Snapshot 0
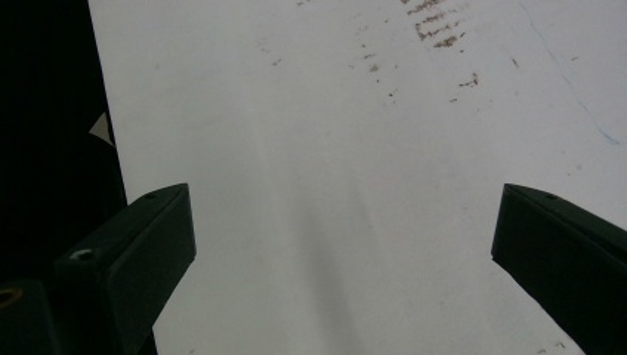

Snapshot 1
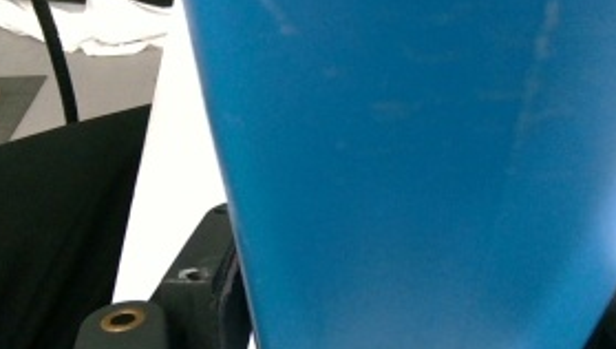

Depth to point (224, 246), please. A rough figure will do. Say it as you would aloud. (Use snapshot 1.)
Eighty-seven millimetres
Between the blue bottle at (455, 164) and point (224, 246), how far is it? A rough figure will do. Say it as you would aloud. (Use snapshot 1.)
Fifty-two millimetres
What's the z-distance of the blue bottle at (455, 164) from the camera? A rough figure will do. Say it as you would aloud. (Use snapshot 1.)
Forty-six millimetres
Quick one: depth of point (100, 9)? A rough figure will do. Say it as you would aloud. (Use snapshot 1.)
One thousand nine hundred sixty-nine millimetres
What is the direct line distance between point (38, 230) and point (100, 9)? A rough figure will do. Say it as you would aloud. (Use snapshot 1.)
One thousand eight hundred seventy-nine millimetres
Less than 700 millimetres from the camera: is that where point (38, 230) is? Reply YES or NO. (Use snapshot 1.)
YES
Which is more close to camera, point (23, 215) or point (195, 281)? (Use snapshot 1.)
Point (195, 281)
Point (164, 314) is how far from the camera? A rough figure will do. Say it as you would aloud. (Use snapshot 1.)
Seventy-one millimetres
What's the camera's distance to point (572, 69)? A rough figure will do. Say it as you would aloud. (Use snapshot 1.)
Forty millimetres
